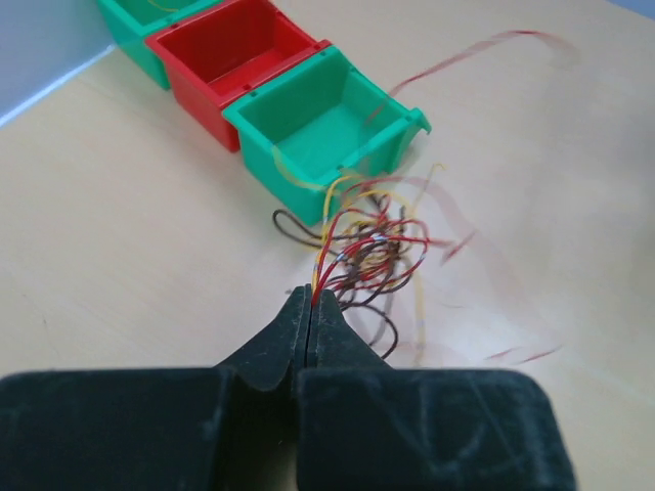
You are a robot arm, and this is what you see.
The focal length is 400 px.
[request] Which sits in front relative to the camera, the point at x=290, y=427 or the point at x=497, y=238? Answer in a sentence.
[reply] Looking at the point at x=290, y=427 and the point at x=497, y=238, what sits nearer the lens is the point at x=290, y=427.
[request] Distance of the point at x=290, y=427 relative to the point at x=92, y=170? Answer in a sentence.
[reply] The actual distance between the point at x=92, y=170 and the point at x=290, y=427 is close to 430mm.
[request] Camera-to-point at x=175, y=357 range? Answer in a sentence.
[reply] In this image, the depth of the point at x=175, y=357 is roughly 330mm.
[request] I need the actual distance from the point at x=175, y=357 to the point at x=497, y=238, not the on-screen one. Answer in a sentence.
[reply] The estimated distance from the point at x=497, y=238 to the point at x=175, y=357 is 326mm.
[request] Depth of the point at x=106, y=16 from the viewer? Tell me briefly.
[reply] The depth of the point at x=106, y=16 is 429mm.
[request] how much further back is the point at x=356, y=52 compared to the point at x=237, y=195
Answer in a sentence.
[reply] The front-to-back separation from the point at x=237, y=195 back to the point at x=356, y=52 is 110mm.
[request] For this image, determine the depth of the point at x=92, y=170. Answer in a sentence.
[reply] The point at x=92, y=170 has a depth from the camera of 403mm.
